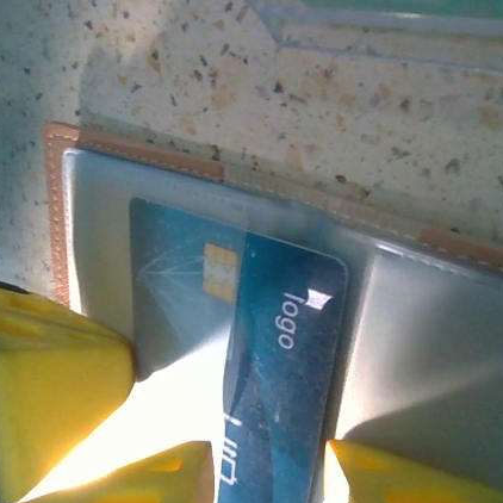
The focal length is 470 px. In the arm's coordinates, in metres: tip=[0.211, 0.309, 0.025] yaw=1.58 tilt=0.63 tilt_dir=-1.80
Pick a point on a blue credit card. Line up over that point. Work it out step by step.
Blue credit card: pixel (284, 359)
Spot straight below the gripper: (298, 435)
Offset right in the picture ≈ -0.004 m
Offset up in the picture ≈ 0.017 m
Picture right, in the arm's axes = (cos(yaw), sin(yaw)) = (cos(1.58), sin(1.58)) = (-0.009, 1.000)
Picture up, in the arm's axes = (-sin(yaw), cos(yaw)) = (-1.000, -0.009)
Move = offset right × picture right + offset up × picture up = -0.004 × (-0.009, 1.000) + 0.017 × (-1.000, -0.009) = (-0.017, -0.004) m
New position = tip + move = (0.211, 0.309) + (-0.017, -0.004) = (0.194, 0.305) m
Distance to move = √((-0.017)² + (-0.004)²) = 0.017 m
Lined up before moving (within 0.02 m)? 0.017 < 0.02, so yes
